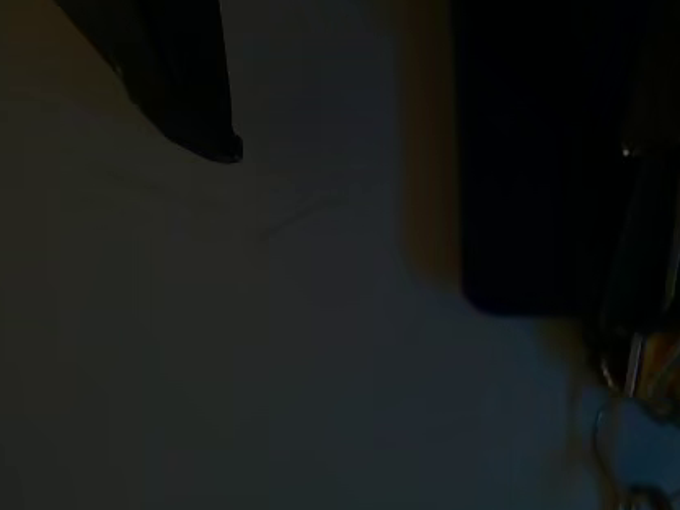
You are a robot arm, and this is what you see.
Input: In this picture, how far from the camera is the spot at pixel (x=674, y=489)?
A) 12.1 centimetres
B) 26.1 centimetres
Output: A)
Input: In this picture, how far from the camera is the spot at pixel (x=289, y=333)?
A) 11.4 centimetres
B) 5.6 centimetres
Output: A)
Input: In this picture, how far from the camera is the spot at pixel (x=592, y=375)?
A) 12.1 centimetres
B) 6.2 centimetres
Output: A)
Input: In this picture, how far from the camera is the spot at pixel (x=278, y=282)?
A) 5.6 centimetres
B) 11.4 centimetres
C) 2.7 centimetres
D) 23.2 centimetres
Output: B)
Input: In this picture, how far from the camera is the spot at pixel (x=459, y=126)?
A) 6.7 centimetres
B) 11.7 centimetres
C) 2.2 centimetres
D) 3.8 centimetres
Output: B)
Input: In this picture, how far from the camera is the spot at pixel (x=426, y=302)?
A) 3.1 centimetres
B) 22.9 centimetres
C) 11.8 centimetres
D) 6.1 centimetres
Output: C)
Input: If I'm looking through this camera, how far away is the spot at pixel (x=509, y=489)?
A) 4.9 centimetres
B) 7.6 centimetres
C) 3.1 centimetres
D) 11.8 centimetres
Output: D)
